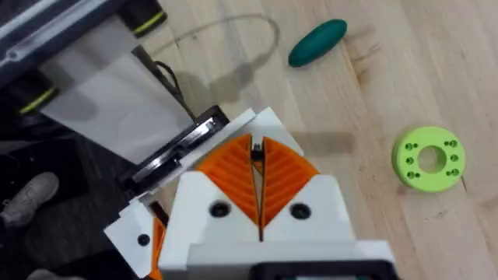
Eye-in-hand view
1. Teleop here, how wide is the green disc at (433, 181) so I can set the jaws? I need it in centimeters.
9.2 centimeters, roughly.
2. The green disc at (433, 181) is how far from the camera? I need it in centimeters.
38.4 centimeters.
